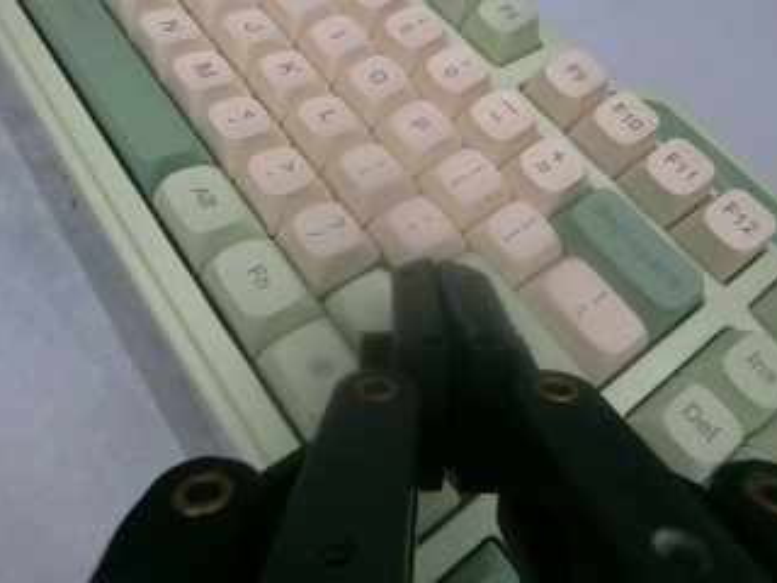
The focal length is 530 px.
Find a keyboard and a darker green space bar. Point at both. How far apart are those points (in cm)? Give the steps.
Keyboard: at (304, 142), depth ≈ 12.9 cm
Darker green space bar: at (156, 142), depth ≈ 12.2 cm
Difference across the image ≈ 3.3 cm
Depth difference = 12.9 - 12.2 = 0.7 cm
Distance = √(difference across the image² + depth difference²) = √(3.3² + 0.7²) = 3.4 cm
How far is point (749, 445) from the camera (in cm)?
10.9
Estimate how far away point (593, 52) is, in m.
0.215
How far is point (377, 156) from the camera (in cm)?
12.7
